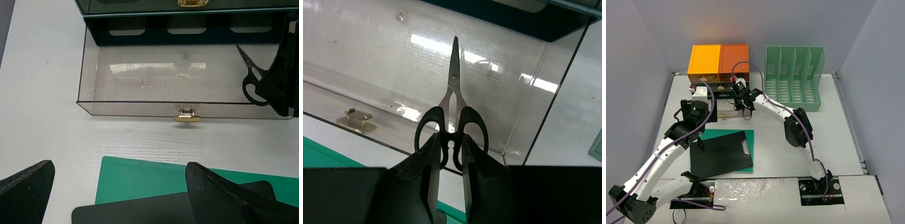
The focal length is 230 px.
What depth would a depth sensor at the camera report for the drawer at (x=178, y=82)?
15.8 inches

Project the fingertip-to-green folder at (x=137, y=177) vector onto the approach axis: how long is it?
4.3 inches

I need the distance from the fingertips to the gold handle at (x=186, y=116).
8.6 inches

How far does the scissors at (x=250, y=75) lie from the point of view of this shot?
12.9 inches

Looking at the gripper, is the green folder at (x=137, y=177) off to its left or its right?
Right

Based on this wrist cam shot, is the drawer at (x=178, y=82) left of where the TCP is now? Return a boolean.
False

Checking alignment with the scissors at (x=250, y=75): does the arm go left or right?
Right

